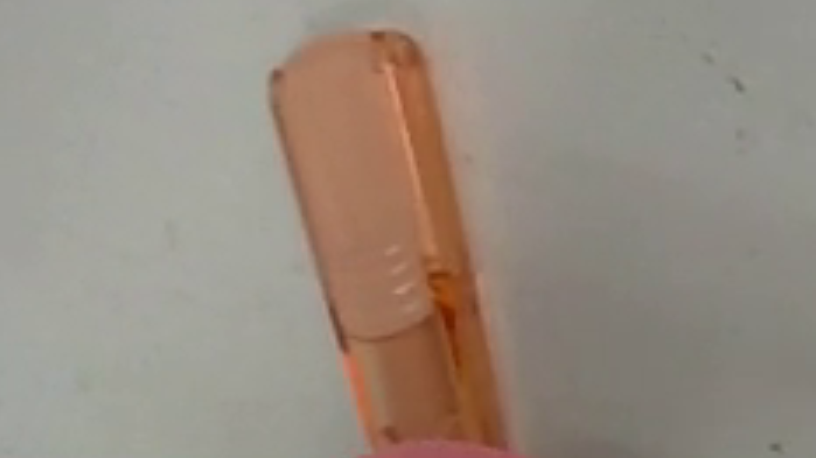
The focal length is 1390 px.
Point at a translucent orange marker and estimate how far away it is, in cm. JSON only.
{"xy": [351, 99], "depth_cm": 22.0}
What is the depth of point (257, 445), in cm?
25.8
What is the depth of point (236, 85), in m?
0.25
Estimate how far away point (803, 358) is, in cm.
20.3
